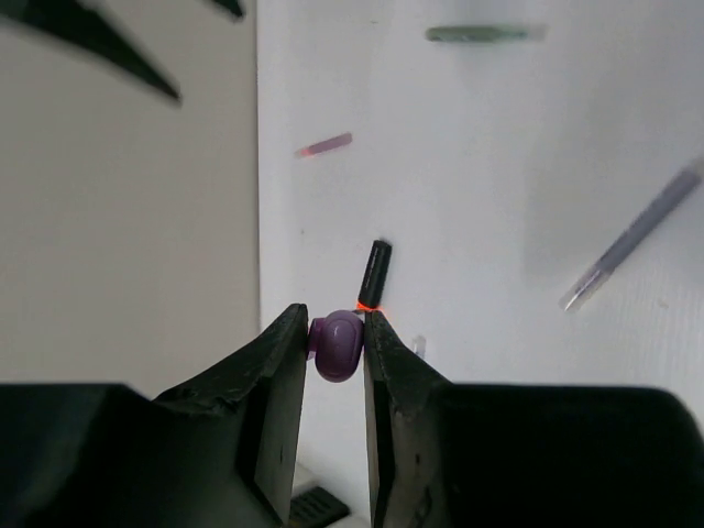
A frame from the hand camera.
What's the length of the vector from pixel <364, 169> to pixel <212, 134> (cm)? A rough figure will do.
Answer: Around 31 cm, point to point.
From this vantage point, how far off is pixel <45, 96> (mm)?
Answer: 538 mm.
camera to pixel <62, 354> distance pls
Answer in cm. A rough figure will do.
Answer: About 58 cm from the camera.
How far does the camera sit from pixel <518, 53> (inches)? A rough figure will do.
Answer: About 13 in from the camera.
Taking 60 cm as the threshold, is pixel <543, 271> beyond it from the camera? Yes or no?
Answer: no
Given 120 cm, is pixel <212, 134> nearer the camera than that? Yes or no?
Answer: yes
